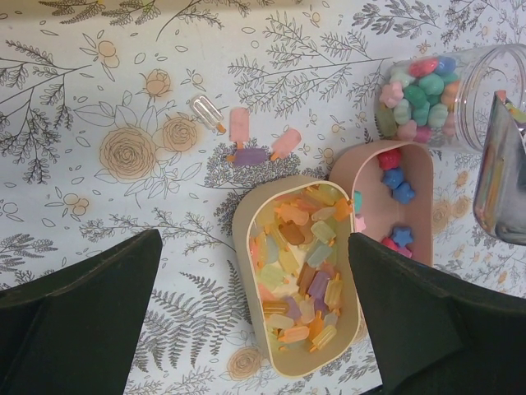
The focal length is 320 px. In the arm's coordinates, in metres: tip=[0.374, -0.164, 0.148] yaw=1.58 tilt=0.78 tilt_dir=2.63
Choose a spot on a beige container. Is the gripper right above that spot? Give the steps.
Beige container: pixel (297, 362)
Going straight down, the gripper lands at: (186, 191)
Gap right in the image ≈ 0.095 m
Gap up in the image ≈ -0.174 m
Image right, in the arm's axes = (cos(yaw), sin(yaw)) = (cos(1.58), sin(1.58)) = (-0.009, 1.000)
Image up, in the arm's axes = (-sin(yaw), cos(yaw)) = (-1.000, -0.009)
Move = gap right * image right + gap up * image up = 0.095 * (-0.009, 1.000) + (-0.174) * (-1.000, -0.009) = (0.173, 0.097) m
New position = tip + move = (0.374, -0.164) + (0.173, 0.097) = (0.547, -0.067) m
Distance to move = sqrt(0.173^2 + 0.097^2) = 0.198 m
Lined up (within 0.02 m)? 0.198 >= 0.02, so no
